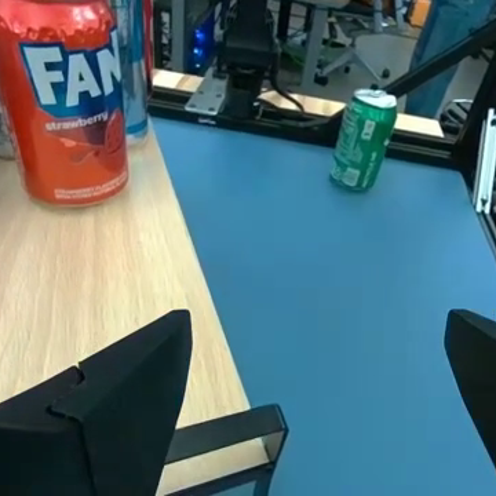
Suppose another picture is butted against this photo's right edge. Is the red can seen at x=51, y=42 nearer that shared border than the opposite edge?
no

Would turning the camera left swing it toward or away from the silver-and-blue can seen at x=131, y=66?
toward

